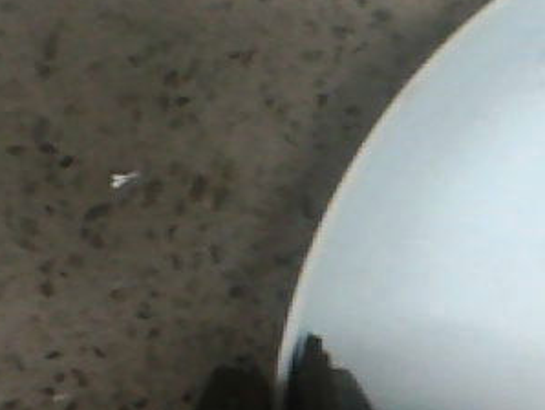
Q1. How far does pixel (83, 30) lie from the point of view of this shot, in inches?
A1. The camera sees pixel (83, 30) at a depth of 5.6 in.

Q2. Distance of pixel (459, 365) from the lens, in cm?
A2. Pixel (459, 365) sits 14.2 cm from the camera.

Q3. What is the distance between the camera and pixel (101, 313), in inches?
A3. Pixel (101, 313) sits 5.3 in from the camera.

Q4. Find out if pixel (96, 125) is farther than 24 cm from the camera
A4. No

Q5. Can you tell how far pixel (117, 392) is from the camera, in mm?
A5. From where the picture was taken, pixel (117, 392) is about 132 mm away.

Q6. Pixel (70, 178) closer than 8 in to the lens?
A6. Yes

